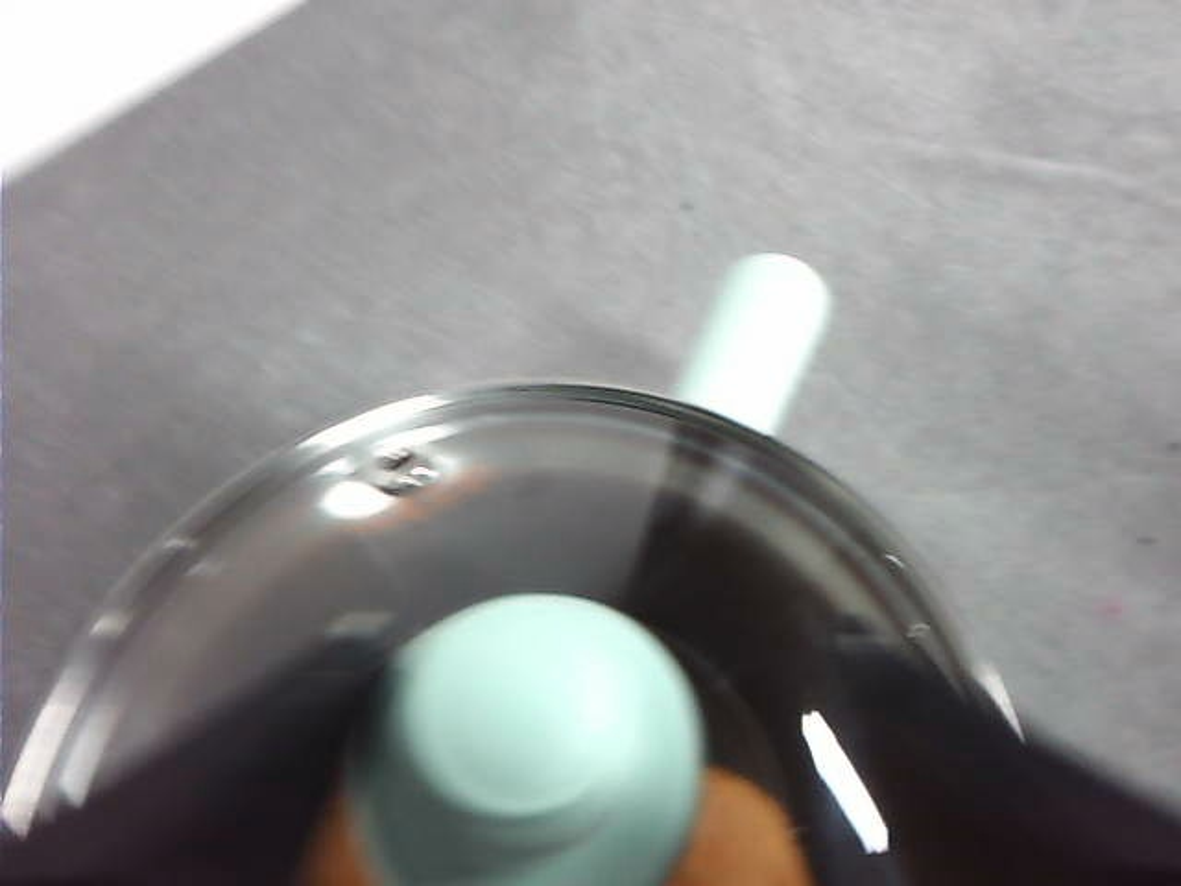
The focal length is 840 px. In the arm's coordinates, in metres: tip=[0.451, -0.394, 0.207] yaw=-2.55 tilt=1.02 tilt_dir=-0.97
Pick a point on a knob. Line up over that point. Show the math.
Knob: pixel (526, 730)
Spot straight below the gripper: (611, 645)
Gap right in the image ≈ -0.010 m
Gap up in the image ≈ -0.017 m
Image right, in the arm's axes = (cos(yaw), sin(yaw)) = (cos(-2.55), sin(-2.55)) = (-0.830, -0.558)
Image up, in the arm's axes = (-sin(yaw), cos(yaw)) = (0.558, -0.830)
Move = gap right · image right + gap up · image up = -0.010 · (-0.830, -0.558) + (-0.017) · (0.558, -0.830) = (-0.001, 0.020) m
Target = tip + move = (0.451, -0.394) + (-0.001, 0.020) = (0.450, -0.374) m
Length of the move = √((-0.001)² + 0.020²) = 0.02002 m
Lined up to begin with (within 0.02 m)? 0.02002 ≥ 0.02, so no
